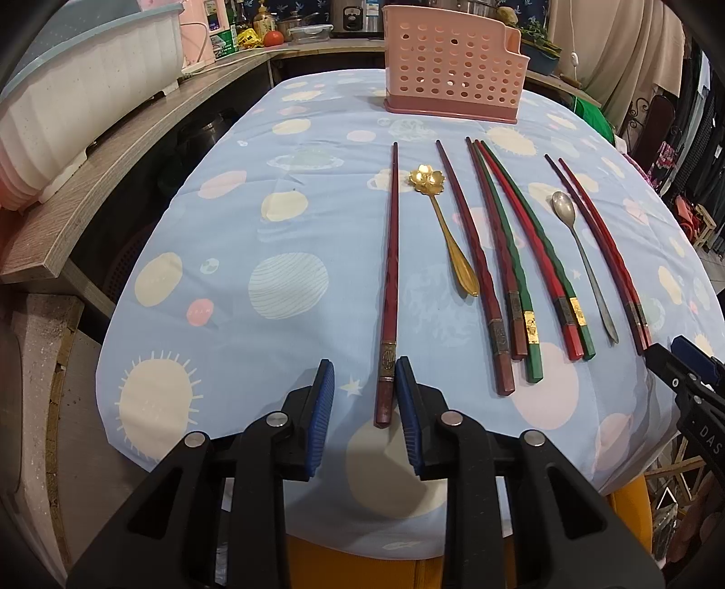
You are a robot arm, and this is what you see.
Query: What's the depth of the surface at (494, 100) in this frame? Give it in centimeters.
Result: Roughly 26.6 cm
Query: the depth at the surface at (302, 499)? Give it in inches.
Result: Roughly 3.7 in
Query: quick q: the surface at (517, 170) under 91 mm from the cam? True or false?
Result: False
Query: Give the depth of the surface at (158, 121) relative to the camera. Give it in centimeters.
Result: Roughly 19.7 cm
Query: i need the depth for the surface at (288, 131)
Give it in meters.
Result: Roughly 0.268 m
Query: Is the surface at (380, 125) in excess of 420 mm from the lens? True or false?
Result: False
